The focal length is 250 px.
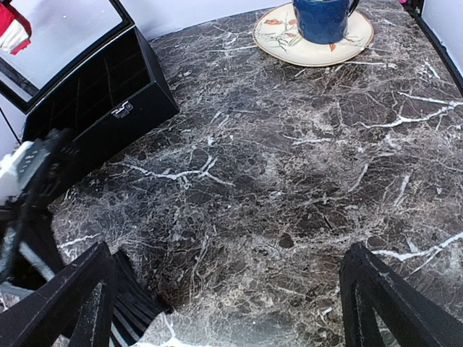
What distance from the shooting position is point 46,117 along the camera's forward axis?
45.7 centimetres

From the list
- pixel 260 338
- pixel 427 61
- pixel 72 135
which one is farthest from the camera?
pixel 72 135

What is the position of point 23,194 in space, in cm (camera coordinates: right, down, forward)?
(-16.4, 1.7, 15.4)

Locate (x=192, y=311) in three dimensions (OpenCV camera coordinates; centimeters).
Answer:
(-3.8, 16.1, 25.5)

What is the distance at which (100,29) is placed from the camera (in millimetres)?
452

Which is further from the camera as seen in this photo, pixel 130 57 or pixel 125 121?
pixel 130 57

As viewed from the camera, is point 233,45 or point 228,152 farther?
point 233,45

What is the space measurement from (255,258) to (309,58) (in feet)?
0.971

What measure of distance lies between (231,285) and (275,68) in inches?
12.50

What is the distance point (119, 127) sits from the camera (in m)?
0.354

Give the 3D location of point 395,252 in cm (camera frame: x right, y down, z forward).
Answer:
(18.3, 8.6, 21.3)

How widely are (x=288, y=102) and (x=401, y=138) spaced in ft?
0.531

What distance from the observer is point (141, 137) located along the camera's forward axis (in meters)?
0.391

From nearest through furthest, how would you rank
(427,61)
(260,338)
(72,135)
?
(260,338) < (427,61) < (72,135)

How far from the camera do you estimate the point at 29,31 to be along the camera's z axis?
1.178ft

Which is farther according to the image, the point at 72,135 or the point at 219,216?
the point at 72,135

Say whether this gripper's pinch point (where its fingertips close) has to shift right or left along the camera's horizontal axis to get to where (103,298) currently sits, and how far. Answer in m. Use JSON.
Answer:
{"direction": "left", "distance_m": 0.047}

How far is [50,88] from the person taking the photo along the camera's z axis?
18.12 inches

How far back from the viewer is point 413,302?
0.159 feet

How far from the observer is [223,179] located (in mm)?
311

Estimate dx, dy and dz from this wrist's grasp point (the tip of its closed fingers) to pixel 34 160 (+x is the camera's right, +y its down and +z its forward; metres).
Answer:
(-0.149, -0.062, 0.060)

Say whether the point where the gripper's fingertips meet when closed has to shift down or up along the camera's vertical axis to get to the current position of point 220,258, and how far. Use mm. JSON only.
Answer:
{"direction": "down", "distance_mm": 47}

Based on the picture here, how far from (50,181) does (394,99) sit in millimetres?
407

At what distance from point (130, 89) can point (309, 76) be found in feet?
0.942

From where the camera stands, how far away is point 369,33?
0.305 m

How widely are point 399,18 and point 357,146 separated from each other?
331 millimetres

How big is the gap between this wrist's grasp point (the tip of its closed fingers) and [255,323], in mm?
177
